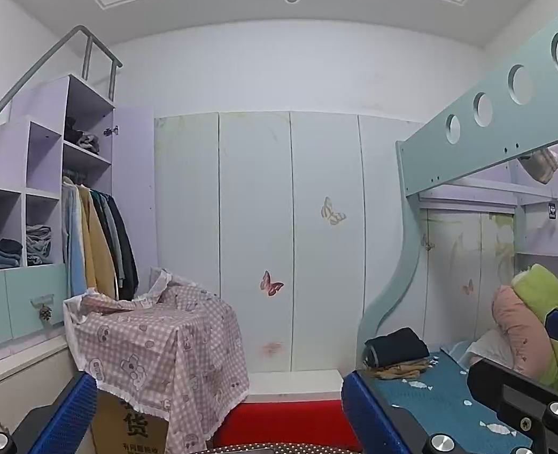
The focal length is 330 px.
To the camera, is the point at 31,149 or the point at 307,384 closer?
the point at 31,149

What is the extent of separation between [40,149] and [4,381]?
3.377 ft

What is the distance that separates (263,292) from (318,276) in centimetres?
31.6

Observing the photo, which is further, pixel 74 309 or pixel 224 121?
pixel 224 121

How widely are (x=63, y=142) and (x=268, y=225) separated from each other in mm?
1121

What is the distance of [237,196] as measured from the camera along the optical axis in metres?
1.81

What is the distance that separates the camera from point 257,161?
71.95 inches

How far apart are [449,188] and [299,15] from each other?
1455 millimetres

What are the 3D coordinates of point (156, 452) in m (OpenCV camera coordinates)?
(-0.442, 0.846, 0.978)

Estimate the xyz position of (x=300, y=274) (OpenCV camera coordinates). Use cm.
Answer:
(11.9, 25.7, 178.8)

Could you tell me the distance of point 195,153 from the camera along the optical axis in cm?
182.1

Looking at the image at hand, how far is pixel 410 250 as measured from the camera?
1.78m

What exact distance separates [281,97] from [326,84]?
0.29 m

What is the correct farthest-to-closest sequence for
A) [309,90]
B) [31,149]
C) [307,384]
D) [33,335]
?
[309,90]
[307,384]
[31,149]
[33,335]

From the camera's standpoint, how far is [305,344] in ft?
5.78

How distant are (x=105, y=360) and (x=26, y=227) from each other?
612 mm

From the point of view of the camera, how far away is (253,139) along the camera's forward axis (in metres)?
1.84

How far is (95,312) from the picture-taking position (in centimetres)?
113.2

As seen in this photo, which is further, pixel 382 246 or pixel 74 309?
pixel 382 246

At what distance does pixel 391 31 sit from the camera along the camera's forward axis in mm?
1962

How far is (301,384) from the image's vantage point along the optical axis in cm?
154.8

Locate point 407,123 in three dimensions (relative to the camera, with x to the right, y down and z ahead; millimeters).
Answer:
(797, -649, 1870)

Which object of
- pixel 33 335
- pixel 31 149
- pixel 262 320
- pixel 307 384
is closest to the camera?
pixel 33 335
